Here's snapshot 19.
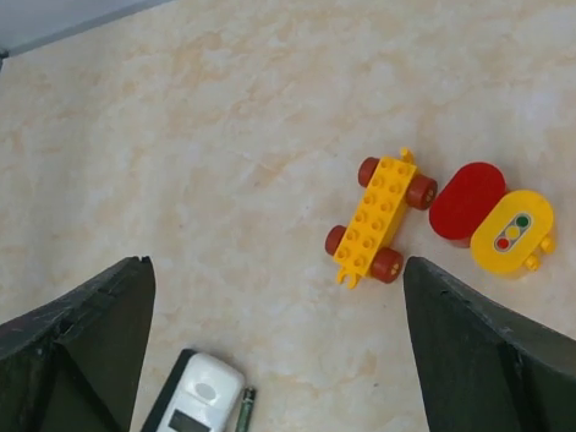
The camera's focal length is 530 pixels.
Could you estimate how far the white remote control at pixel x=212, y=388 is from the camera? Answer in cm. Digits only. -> 46.7
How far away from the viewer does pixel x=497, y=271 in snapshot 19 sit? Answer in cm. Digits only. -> 36.1
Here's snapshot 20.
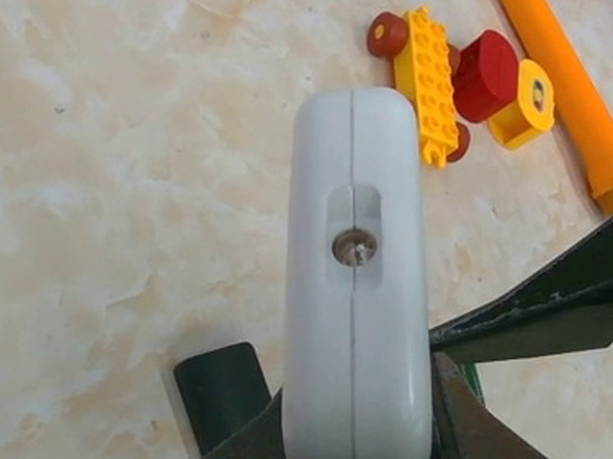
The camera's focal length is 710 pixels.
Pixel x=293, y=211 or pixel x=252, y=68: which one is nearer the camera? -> pixel x=293, y=211
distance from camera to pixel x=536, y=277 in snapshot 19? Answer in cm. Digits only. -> 37.6
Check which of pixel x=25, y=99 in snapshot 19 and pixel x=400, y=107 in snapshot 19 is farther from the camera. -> pixel x=25, y=99 in snapshot 19
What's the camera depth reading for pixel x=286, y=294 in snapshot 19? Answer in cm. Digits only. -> 47.8
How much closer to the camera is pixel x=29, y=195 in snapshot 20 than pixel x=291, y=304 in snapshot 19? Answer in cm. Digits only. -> 16.2
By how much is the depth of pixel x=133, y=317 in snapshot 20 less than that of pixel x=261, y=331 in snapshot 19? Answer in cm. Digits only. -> 16.9
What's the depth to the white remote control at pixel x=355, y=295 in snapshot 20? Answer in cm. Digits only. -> 8.8
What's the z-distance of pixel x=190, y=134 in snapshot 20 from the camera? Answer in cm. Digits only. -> 36.8
